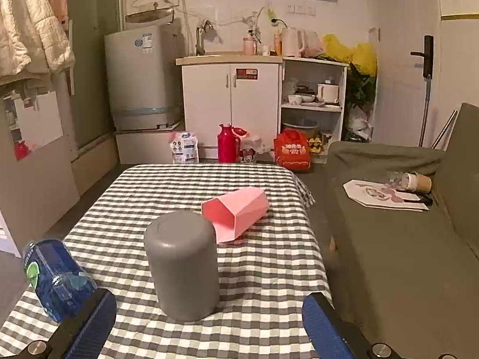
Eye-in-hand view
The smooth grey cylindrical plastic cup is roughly 0.064 m across.
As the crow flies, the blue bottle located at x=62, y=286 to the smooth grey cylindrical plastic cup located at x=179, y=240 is 0.133 m.
